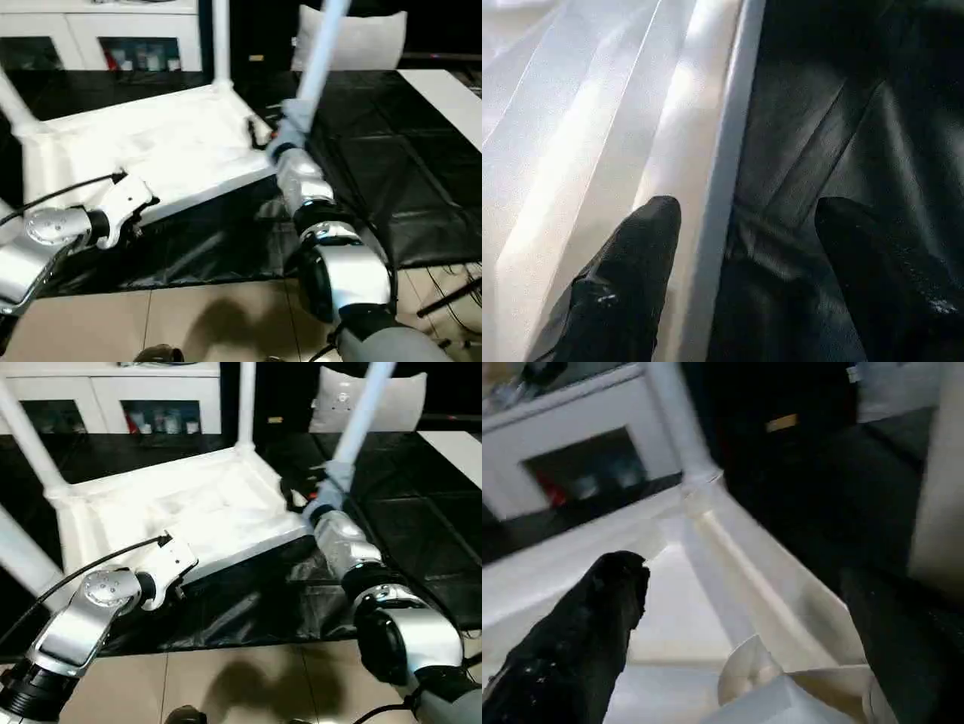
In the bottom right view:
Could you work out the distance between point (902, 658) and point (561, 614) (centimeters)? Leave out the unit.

8.4

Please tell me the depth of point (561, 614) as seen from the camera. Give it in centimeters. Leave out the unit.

6.6

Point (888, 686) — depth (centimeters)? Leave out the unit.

8.0

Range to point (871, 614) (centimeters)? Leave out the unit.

8.5

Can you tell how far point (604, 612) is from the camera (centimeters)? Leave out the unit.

7.1

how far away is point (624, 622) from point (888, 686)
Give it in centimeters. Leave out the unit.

7.4

